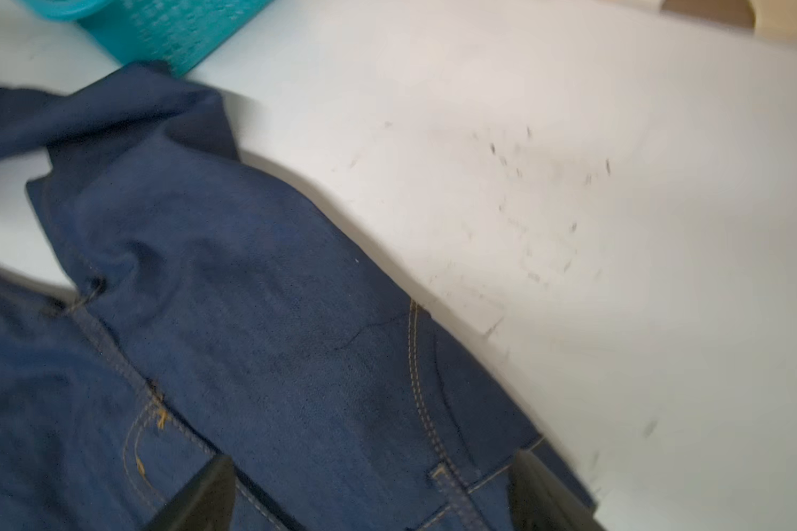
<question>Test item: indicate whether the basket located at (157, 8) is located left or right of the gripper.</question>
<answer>left</answer>
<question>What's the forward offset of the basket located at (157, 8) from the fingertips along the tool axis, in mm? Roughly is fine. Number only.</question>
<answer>278</answer>
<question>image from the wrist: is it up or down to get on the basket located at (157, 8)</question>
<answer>up</answer>
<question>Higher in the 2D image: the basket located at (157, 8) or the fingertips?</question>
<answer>the basket located at (157, 8)</answer>
